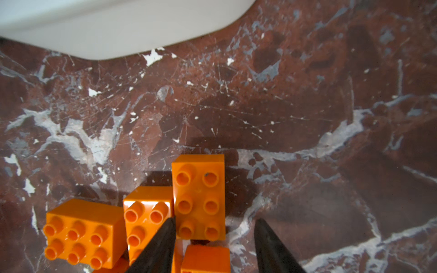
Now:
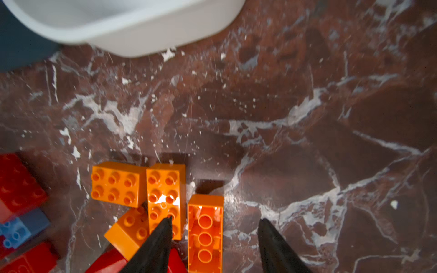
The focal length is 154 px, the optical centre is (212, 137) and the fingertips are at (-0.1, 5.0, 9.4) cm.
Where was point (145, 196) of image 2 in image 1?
[123, 244]
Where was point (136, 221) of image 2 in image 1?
out of view
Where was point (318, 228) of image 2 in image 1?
out of view
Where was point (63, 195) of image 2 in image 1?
[15, 240]
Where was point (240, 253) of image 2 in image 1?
out of view
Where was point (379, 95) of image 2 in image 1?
out of view
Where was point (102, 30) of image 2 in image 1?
out of view
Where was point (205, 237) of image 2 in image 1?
out of view
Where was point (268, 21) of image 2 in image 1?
[296, 14]
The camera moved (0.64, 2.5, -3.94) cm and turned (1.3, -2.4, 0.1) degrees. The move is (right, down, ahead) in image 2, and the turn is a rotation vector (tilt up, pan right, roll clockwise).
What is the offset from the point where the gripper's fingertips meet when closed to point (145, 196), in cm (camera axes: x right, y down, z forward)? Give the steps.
Same point in image 1: (123, 244)
Lens distortion: small
Corrected for the turn = (123, 244) rotated by (-1.3, 2.4, -0.1) degrees = (130, 247)
Parallax in y = 247 - 196 = 51 px
Pixels from centre = 247 - 137 = 110 px
Depth = (focal length × move down - pixels from centre × move ahead) / parallax = (154 × 2.5 - 110 × (-3.94)) / 51 = (385 - (-433.4)) / 51 = 818.4 / 51 = 16.0 cm
Right of the camera ≈ -7.0 cm
Down from the camera ≈ 5.7 cm
From the fingertips = (right, down, depth) - fingertips = (-7.0, 5.7, 16.0) - (-0.1, 5.0, 9.4) = (-6.9, 0.7, 6.6) cm
Would closing now pinch that exact spot? no
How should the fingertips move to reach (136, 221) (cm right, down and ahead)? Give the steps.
Same point in image 1: out of view, so can't triangulate
Depth by eye ≈ 15.1 cm
Right of the camera ≈ -7.4 cm
Down from the camera ≈ 7.7 cm
From the fingertips = (right, down, depth) - fingertips = (-7.4, 7.7, 15.1) - (-0.1, 5.0, 9.4) = (-7.3, 2.7, 5.7) cm
Would closing now pinch that exact spot? no
